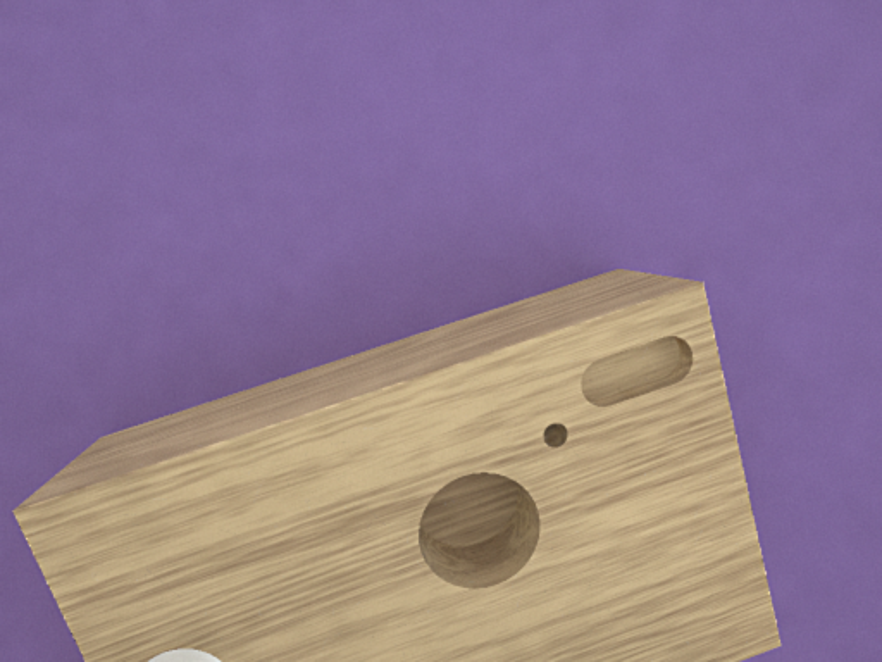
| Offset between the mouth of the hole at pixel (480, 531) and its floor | 0.024 m |
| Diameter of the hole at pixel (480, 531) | 0.034 m |
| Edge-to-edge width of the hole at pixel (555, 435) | 0.007 m |
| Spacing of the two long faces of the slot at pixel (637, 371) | 0.014 m |
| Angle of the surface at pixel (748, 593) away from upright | 90 deg |
